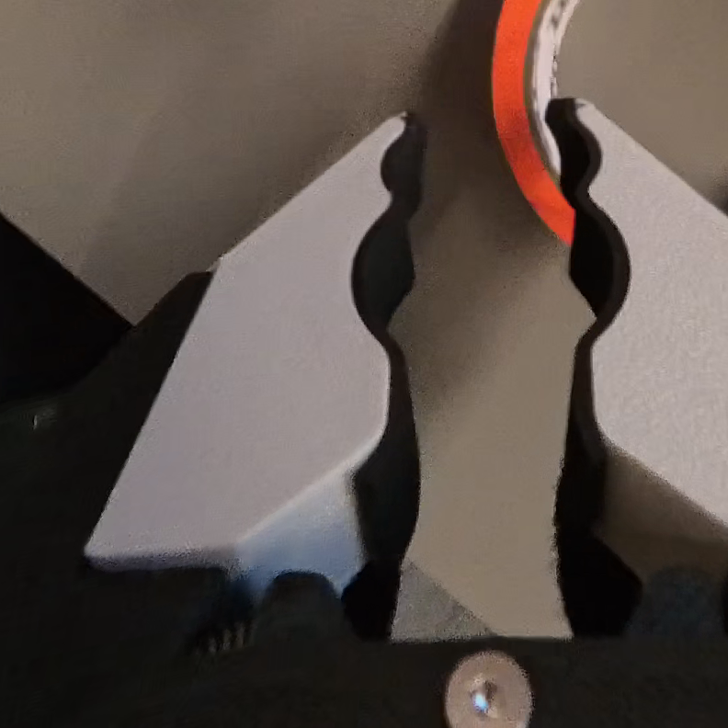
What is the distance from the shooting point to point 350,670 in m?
0.059

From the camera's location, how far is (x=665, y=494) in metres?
0.068

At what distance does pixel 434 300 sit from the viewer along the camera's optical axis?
21.0 centimetres

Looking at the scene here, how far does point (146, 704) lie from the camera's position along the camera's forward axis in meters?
0.061

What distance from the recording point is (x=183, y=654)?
67 millimetres

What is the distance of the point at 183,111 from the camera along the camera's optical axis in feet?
0.734

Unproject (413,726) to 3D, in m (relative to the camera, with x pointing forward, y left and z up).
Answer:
(0.056, -0.004, -0.023)

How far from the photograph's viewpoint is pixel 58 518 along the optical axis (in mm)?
77

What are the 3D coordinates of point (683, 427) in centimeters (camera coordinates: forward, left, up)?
(7.3, -3.2, -0.6)

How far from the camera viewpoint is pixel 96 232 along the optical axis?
25.4 cm

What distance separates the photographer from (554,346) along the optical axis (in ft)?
0.651

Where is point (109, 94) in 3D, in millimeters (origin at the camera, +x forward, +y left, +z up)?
(234, 77, 86)
